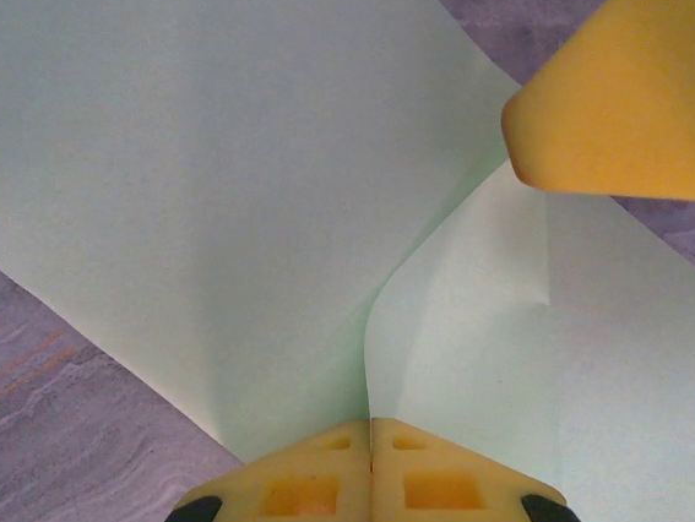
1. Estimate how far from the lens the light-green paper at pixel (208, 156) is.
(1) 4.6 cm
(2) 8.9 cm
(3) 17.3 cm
(2)
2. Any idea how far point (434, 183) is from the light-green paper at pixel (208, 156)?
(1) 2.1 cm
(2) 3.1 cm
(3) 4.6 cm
(3)
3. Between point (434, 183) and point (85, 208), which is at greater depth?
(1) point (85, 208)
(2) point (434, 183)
(2)
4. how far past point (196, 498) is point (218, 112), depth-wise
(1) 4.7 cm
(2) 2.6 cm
(2)
